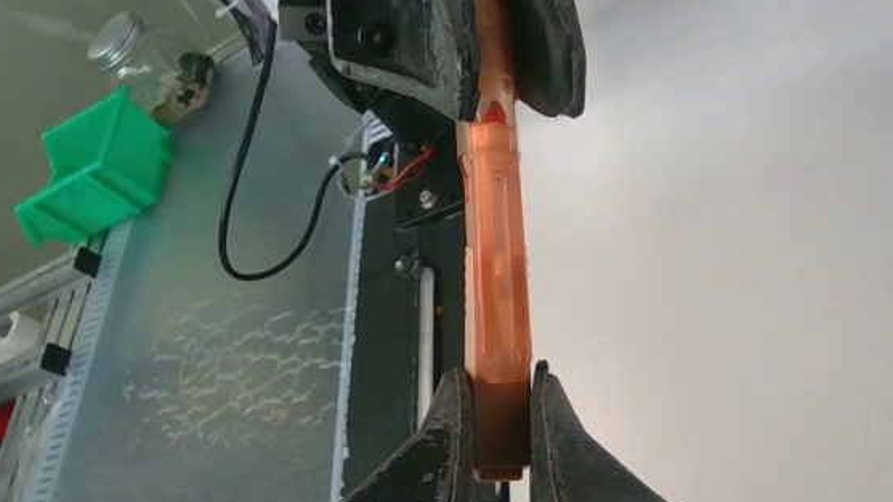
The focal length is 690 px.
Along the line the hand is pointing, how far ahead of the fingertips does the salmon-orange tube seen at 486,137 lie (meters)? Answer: 0.029
